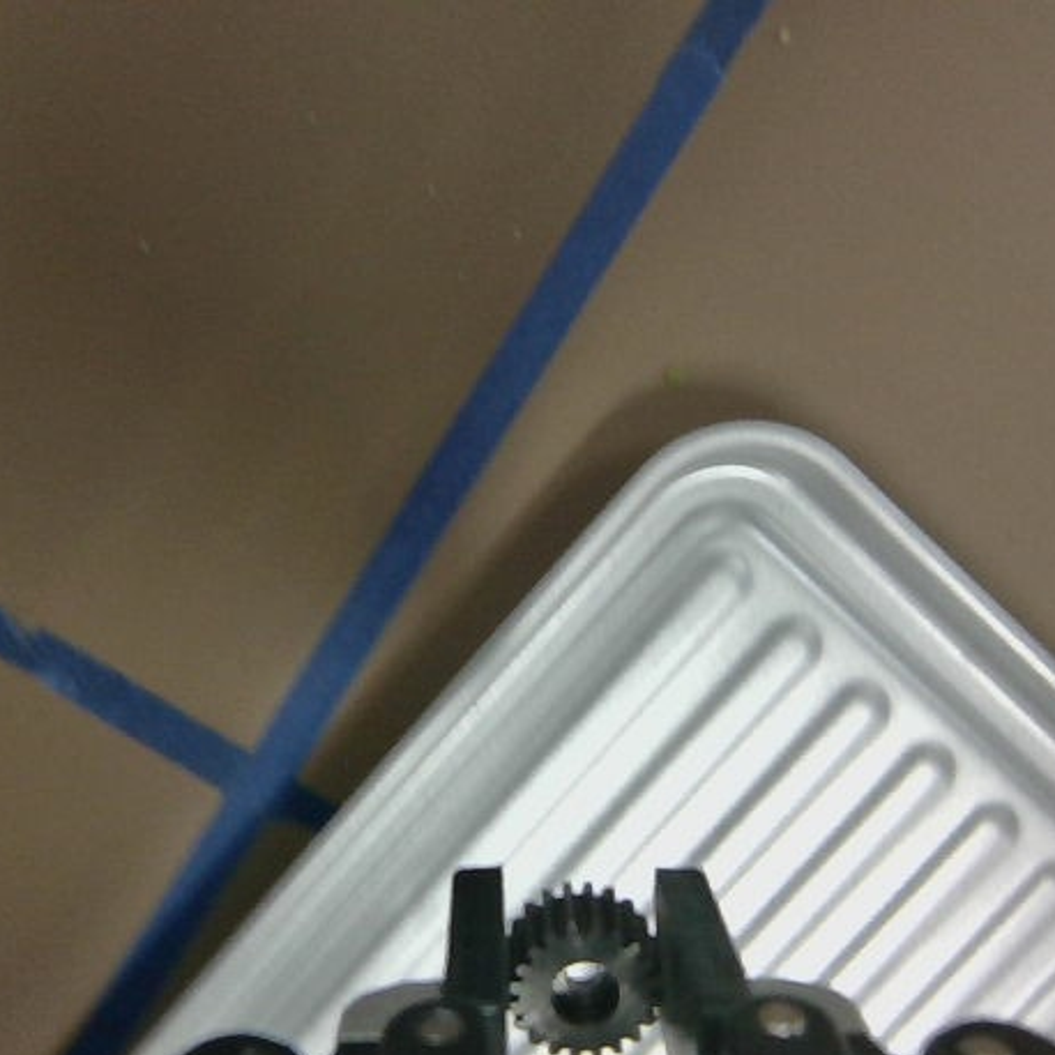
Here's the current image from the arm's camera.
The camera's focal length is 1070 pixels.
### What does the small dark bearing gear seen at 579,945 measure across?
1.7 cm

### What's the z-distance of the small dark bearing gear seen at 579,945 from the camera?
13.5 cm

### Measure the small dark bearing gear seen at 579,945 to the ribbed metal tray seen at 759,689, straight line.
9.6 cm

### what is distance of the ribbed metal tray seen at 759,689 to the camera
21.8 cm

